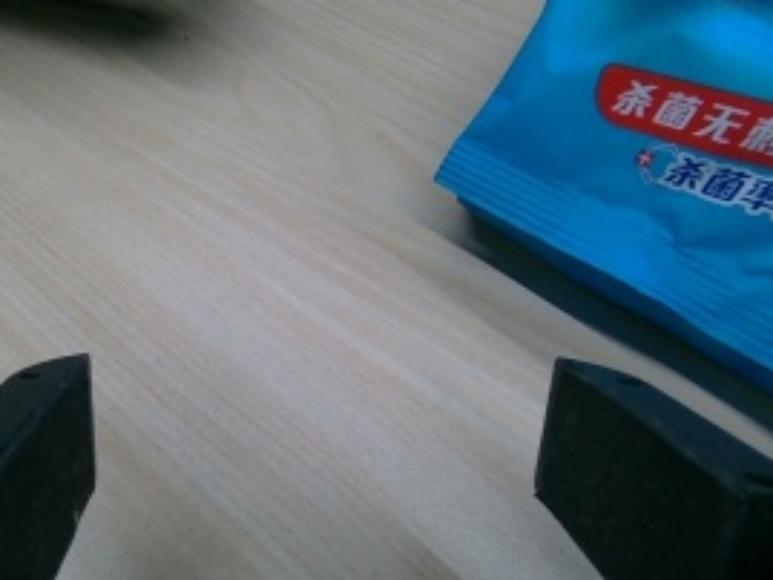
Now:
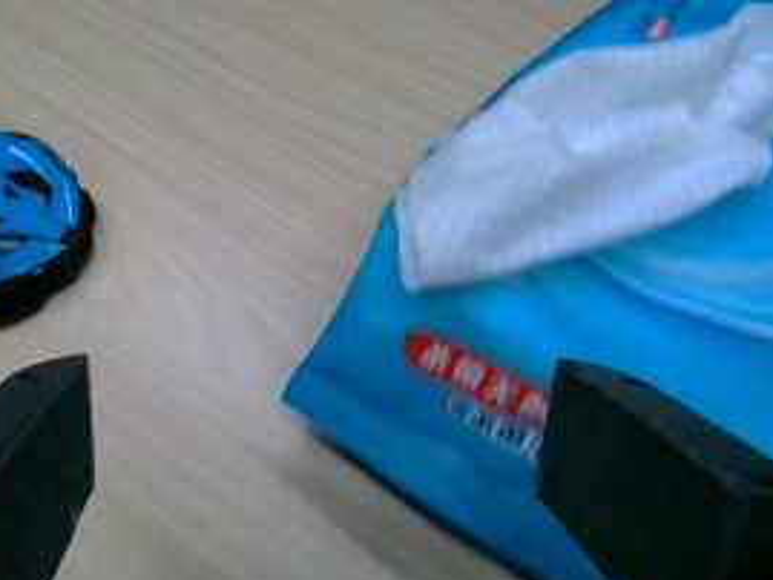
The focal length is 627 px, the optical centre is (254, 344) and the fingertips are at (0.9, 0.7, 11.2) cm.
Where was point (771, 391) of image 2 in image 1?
out of view
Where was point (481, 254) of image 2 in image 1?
out of view
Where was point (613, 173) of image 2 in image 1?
out of view
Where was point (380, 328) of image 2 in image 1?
[567, 72]
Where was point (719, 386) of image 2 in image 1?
out of view
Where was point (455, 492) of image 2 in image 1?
[642, 264]
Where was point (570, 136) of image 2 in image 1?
out of view
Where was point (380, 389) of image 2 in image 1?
[558, 152]
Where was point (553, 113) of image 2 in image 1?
out of view
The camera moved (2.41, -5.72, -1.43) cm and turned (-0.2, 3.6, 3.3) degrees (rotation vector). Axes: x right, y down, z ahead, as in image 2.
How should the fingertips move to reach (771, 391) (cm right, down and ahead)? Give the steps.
Match in image 1: out of view, so can't triangulate
Estimated depth: about 12.5 cm
Right of the camera = (x - centre x) * depth / focal length = (771 - 254) * 12.5 / 627 = 10.3 cm
Down from the camera = (y - centre y) * depth / focal length = (391 - 344) * 12.5 / 627 = 0.9 cm
Offset = (right, down, depth) - fingertips = (10.3, 0.9, 12.5) - (0.9, 0.7, 11.2) = (9.4, 0.2, 1.3) cm
Between the fingers? no
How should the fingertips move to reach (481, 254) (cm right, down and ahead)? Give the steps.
Match in image 1: out of view, so can't triangulate
Estimated depth: about 13.3 cm
Right of the camera = (x - centre x) * depth / focal length = (481 - 254) * 13.3 / 627 = 4.8 cm
Down from the camera = (y - centre y) * depth / focal length = (254 - 344) * 13.3 / 627 = -1.9 cm
Offset = (right, down, depth) - fingertips = (4.8, -1.9, 13.3) - (0.9, 0.7, 11.2) = (3.9, -2.6, 2.1) cm
Between the fingers? no
